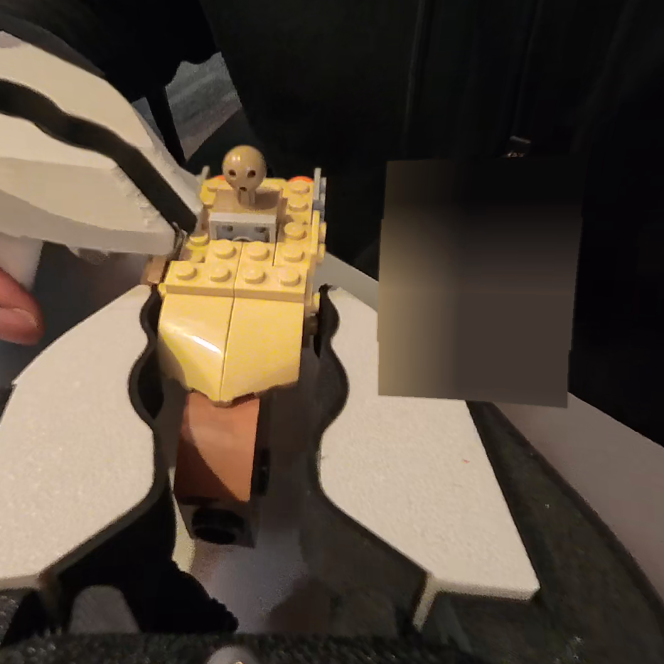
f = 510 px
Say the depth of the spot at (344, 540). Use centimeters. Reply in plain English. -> The camera sees the spot at (344, 540) at a depth of 6.9 centimeters.
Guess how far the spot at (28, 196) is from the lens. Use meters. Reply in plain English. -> The estimated depth of the spot at (28, 196) from the camera is 0.097 meters.
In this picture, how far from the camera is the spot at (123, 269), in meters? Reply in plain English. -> The spot at (123, 269) lies at roughly 0.245 meters from the camera.
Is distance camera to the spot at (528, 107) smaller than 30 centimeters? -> Yep.
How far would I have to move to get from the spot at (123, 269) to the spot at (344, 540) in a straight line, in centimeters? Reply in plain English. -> Taking depth into account, the spot at (123, 269) and the spot at (344, 540) are 21.7 centimeters apart.
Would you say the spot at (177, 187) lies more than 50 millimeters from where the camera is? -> Yep.
